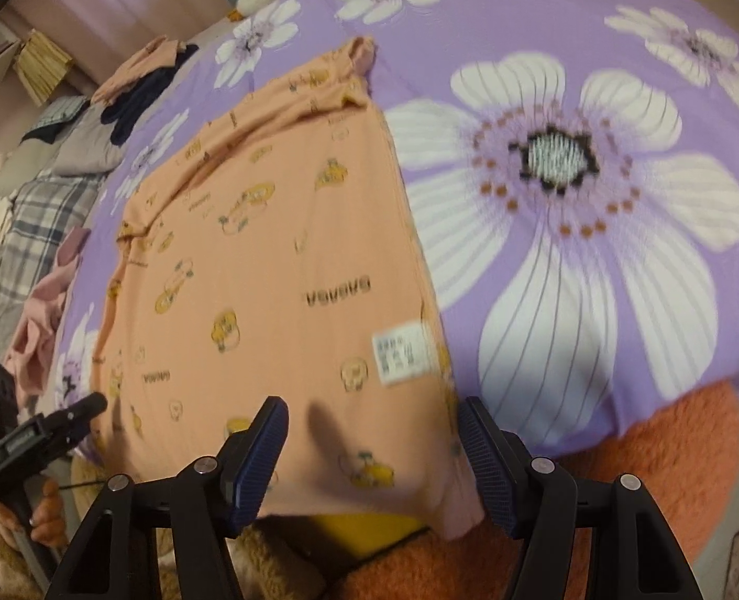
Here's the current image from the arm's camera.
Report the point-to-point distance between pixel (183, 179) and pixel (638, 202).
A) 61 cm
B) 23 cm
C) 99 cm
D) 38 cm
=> D
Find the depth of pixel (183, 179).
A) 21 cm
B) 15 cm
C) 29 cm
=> C
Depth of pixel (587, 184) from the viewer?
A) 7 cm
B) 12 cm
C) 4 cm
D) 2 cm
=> B
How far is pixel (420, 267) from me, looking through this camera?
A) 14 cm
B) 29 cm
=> A
